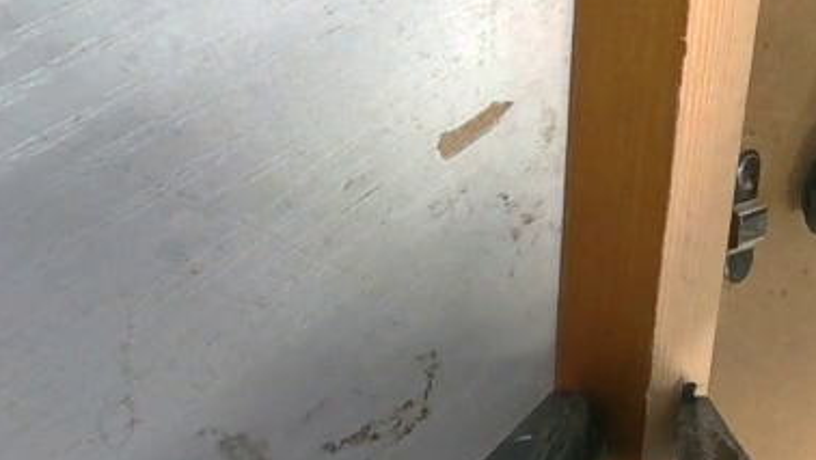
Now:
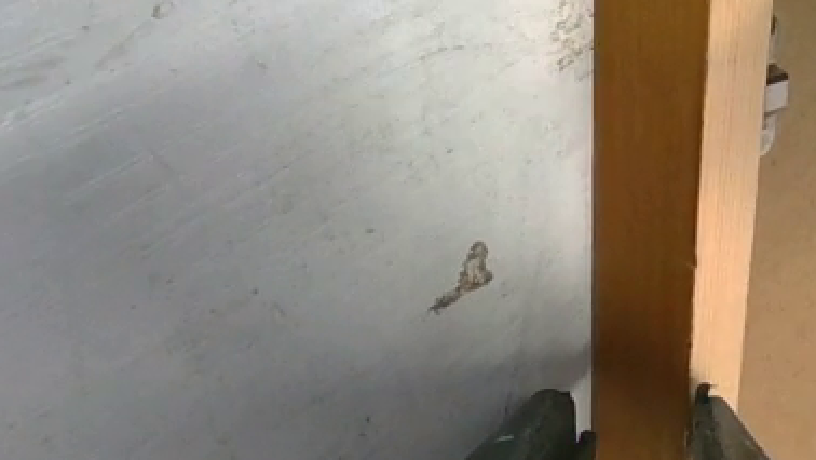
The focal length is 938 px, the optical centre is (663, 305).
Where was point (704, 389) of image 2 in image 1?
moved
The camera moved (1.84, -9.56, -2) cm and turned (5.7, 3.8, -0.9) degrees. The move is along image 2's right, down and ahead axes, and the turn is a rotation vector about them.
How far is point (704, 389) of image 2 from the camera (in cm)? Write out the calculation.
In image 1: it moved, so can't triangulate
Estimated depth ~ 14.3 cm
